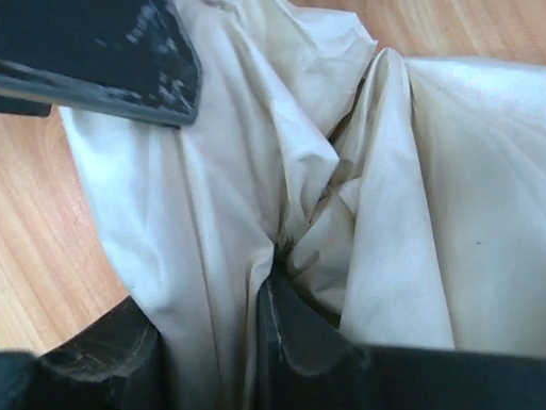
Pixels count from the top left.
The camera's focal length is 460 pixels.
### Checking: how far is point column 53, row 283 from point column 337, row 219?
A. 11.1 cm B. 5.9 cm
A

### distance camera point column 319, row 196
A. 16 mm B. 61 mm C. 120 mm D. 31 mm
C

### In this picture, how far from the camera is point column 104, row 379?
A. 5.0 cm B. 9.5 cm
A

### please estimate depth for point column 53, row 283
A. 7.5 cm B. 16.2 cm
B

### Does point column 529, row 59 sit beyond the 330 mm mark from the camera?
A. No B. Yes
A

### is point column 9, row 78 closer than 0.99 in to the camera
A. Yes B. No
B

